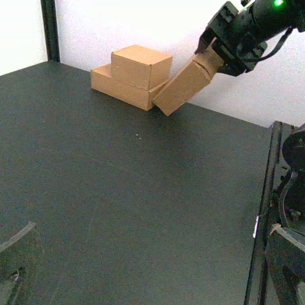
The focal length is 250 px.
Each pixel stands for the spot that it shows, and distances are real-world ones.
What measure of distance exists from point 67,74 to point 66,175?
43.1 cm

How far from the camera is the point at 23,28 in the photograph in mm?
719

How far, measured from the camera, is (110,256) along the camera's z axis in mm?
307

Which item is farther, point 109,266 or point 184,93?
point 184,93

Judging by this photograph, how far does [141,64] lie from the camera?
1.833 feet

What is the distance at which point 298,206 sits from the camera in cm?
37.5

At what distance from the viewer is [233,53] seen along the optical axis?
395mm

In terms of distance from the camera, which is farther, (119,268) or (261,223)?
(261,223)

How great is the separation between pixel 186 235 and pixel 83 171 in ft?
0.65

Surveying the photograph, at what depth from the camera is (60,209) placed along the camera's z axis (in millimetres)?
353

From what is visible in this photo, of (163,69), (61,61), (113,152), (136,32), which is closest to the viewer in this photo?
(113,152)

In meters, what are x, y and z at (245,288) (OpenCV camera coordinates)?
(0.112, 0.164, 0.297)

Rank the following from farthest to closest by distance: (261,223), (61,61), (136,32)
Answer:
(61,61), (136,32), (261,223)

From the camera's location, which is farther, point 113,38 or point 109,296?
point 113,38

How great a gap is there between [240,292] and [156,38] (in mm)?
612

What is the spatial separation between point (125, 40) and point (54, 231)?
576 mm

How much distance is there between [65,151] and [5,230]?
17.5 cm

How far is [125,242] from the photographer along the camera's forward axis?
32.6 cm

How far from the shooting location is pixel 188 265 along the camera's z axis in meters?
0.31

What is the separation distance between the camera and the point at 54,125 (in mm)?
517

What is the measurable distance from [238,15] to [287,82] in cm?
30.7

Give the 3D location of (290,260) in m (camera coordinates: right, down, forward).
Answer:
(0.044, 0.034, 0.079)

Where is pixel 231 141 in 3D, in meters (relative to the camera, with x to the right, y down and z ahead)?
(0.177, -0.025, 0.558)
